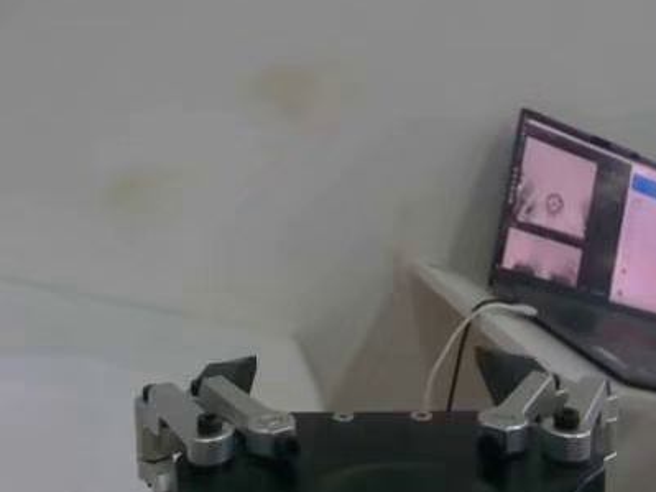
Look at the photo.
Prompt: Am I right that point (150, 152) is closer to the camera than point (632, 269), or not? Write 1 for yes and 0 for no.
Response: 1

Prompt: Quick one: depth of point (372, 32)? A rough figure will do.
Response: 71 cm

Prompt: Depth to point (87, 405), please. A rough figure will do.
Response: 46 cm

Prompt: Camera-wise, point (393, 227) or point (125, 46), which is closer?
Response: Point (125, 46)

